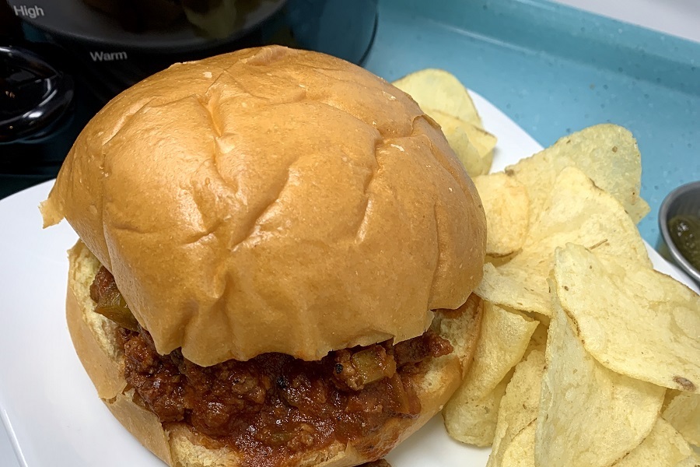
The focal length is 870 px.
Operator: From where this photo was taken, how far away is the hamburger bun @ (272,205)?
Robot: Estimated at 19.8 cm.
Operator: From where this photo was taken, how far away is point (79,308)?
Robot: Estimated at 23.4 cm.
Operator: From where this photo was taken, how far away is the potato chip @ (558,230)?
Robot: Estimated at 26.9 cm.
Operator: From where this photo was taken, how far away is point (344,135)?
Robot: Estimated at 20.9 cm.
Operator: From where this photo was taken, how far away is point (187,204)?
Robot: Estimated at 19.7 cm.
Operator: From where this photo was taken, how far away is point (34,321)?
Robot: Estimated at 25.3 cm.
